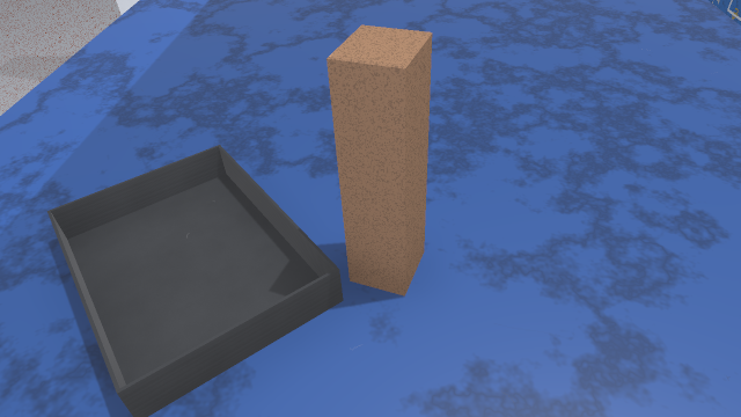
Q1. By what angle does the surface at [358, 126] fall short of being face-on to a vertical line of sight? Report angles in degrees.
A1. 90

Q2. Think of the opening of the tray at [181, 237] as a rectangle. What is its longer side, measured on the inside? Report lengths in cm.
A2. 18

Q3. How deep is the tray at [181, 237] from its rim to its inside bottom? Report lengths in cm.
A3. 3

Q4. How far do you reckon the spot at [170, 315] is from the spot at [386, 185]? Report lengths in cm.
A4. 17

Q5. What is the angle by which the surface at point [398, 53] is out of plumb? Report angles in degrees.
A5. 90

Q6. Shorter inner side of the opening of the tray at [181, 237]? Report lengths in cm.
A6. 14

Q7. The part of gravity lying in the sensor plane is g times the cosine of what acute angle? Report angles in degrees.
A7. 40

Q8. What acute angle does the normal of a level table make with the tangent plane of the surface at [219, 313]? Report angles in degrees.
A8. 90

